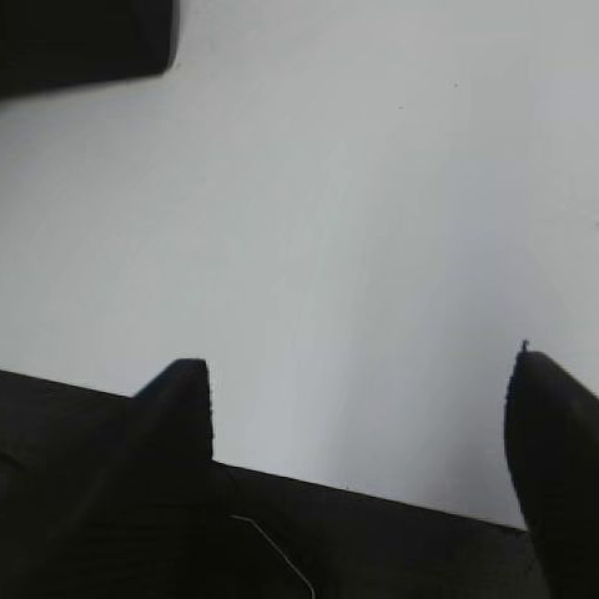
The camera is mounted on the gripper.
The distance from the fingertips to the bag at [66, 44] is 0.353 metres.
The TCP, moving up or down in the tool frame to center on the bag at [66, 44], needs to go 0.047 metres up.
